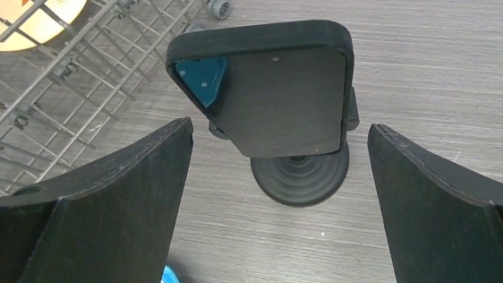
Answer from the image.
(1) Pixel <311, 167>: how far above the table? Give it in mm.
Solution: 17
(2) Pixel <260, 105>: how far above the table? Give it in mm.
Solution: 236
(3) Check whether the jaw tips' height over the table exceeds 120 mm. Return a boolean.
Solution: True.
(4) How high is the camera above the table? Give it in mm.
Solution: 399
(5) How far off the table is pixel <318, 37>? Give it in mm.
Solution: 288
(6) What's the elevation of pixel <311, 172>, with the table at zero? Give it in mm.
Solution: 17
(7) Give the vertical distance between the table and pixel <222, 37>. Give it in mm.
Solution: 288
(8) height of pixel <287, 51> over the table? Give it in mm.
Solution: 286
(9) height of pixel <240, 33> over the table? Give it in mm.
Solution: 289
